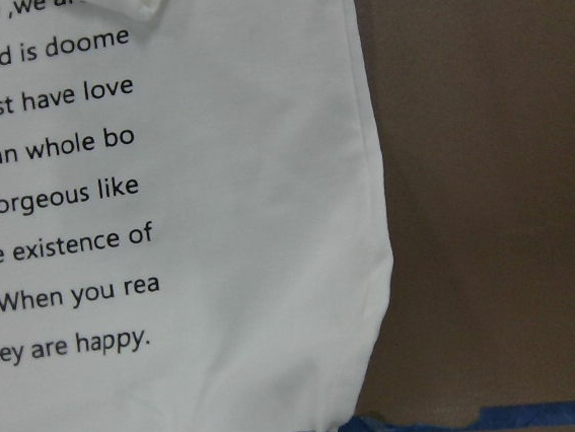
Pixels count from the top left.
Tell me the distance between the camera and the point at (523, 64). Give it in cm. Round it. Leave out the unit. 20
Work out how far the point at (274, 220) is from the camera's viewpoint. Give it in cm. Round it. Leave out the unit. 20
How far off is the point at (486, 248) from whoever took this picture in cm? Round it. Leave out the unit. 20
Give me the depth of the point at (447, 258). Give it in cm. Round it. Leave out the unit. 20
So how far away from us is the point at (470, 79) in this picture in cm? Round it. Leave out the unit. 20
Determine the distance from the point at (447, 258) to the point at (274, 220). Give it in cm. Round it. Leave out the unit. 8
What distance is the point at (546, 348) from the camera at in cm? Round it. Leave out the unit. 20
